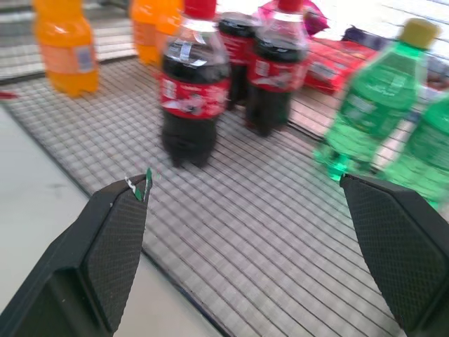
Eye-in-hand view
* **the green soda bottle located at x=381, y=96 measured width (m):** 0.058
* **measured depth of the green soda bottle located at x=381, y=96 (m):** 0.244
